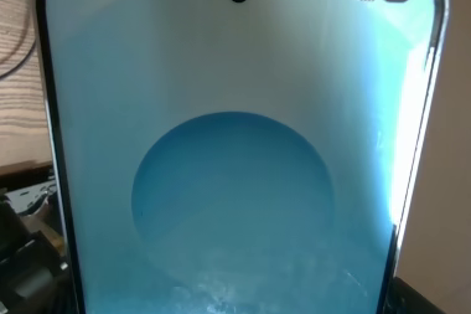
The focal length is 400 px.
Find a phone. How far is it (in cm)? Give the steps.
Location: (241, 67)
Edge pixels: (55, 165), (415, 165)
Span in pixels = 415 − 55 = 360 px
Actual span ≈ 7.1 cm
Depth = focal length × actual span / span in pixels = 400 × 7.1 / 360 = 7.9 cm
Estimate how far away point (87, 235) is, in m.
0.085
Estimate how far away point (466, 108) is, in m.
0.766
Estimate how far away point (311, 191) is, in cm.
8.1
